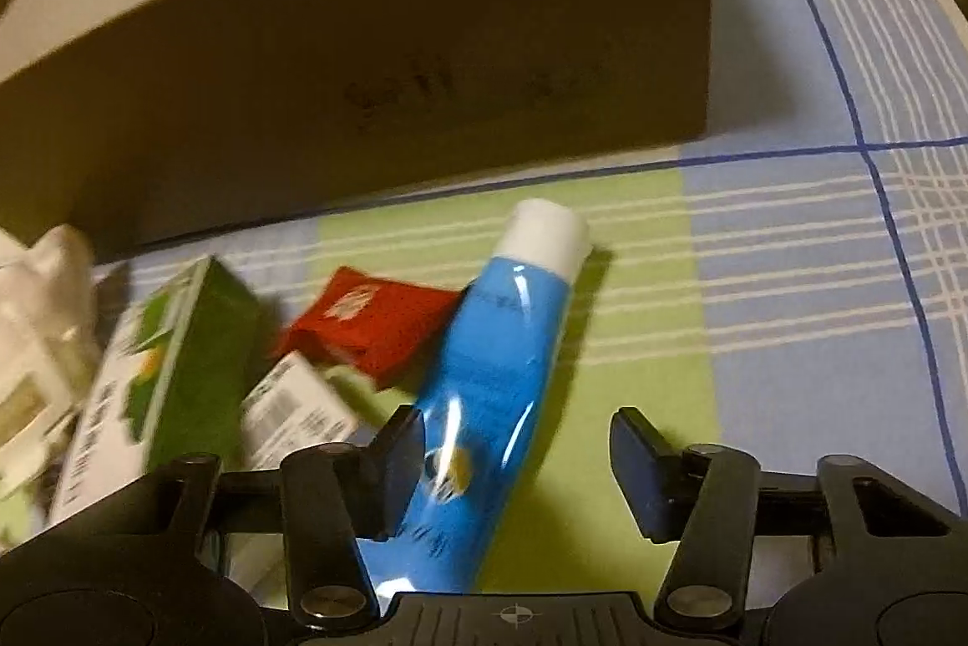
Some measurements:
width of the white cap in scene ... 2.7cm.
depth to the red packet ... 19.4cm.
depth to the white cap ... 19.5cm.
point-to-point distance the blue hand-cream tube at 482,393–the white cap at 542,234 ... 5.2cm.
